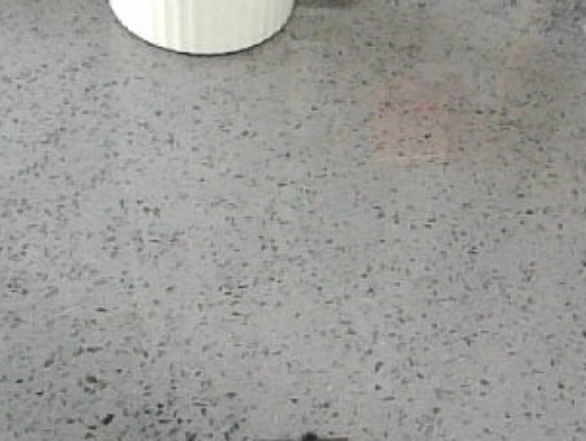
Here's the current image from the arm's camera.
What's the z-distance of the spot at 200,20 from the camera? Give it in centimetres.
About 36.5 centimeters.
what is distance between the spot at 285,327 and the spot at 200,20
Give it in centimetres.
About 13.5 centimeters.
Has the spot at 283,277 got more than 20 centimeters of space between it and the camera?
Yep.
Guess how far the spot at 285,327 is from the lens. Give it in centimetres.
About 29.1 centimeters.
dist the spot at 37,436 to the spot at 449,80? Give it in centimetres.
About 21.3 centimeters.
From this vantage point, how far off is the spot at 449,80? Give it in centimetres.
About 38.1 centimeters.
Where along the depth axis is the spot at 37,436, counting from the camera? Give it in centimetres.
About 26.0 centimeters.
